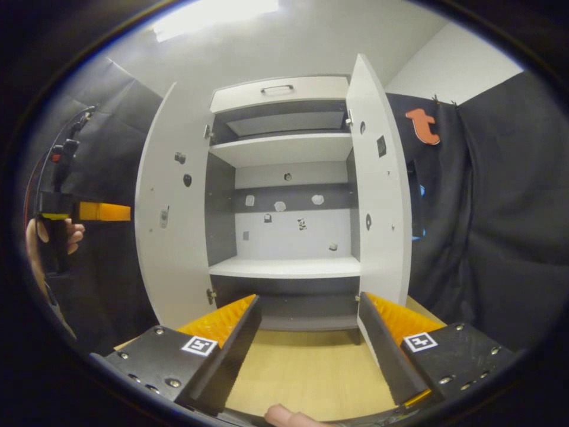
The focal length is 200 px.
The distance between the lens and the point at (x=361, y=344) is 17.9 in.
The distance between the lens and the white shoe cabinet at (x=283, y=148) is 24.3 in.
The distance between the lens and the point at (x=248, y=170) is 34.7 in.
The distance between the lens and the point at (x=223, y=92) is 23.3 in.
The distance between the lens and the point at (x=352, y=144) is 21.7 in.
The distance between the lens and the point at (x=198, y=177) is 21.4 in.
